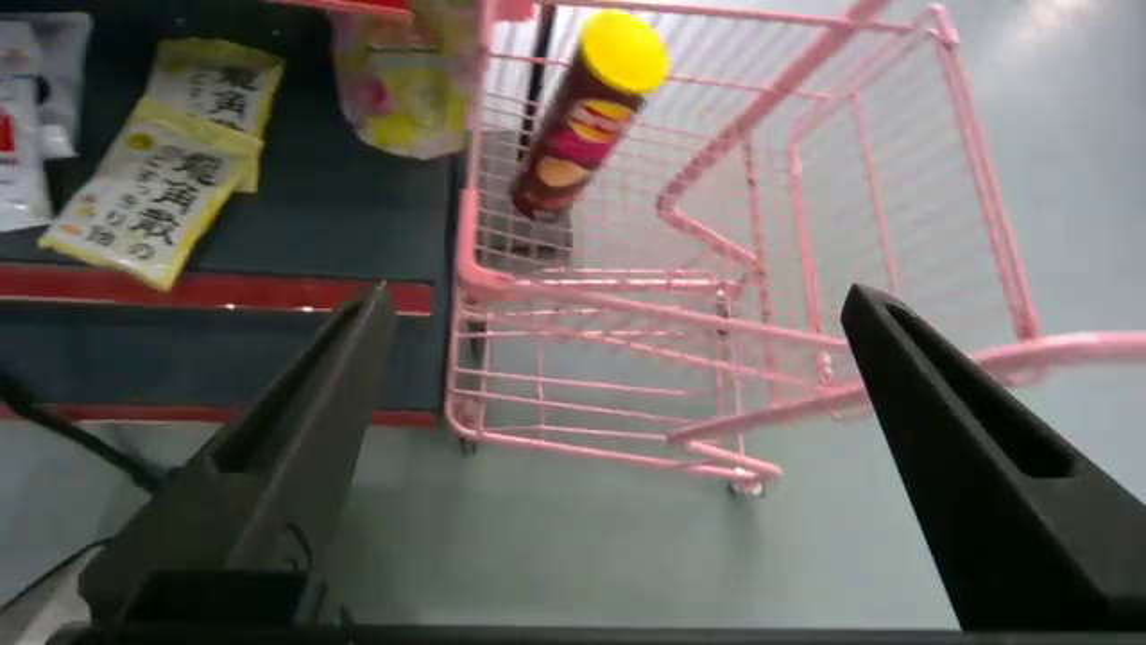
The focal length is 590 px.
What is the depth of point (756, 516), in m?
1.169
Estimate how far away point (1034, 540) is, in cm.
6.9
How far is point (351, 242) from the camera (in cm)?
63.4
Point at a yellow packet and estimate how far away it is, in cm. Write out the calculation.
Position in the image: (133, 221)
Opposite edges: (104, 264), (202, 121)
Apparent size = √((202 − 104)² + (264 − 121)²) = 173 px
True size ≈ 17.8 cm
Depth = focal length × true size / apparent size = 590 × 17.8 / 173 = 60.7 cm
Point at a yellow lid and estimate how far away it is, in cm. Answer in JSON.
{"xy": [622, 45], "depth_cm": 41.5}
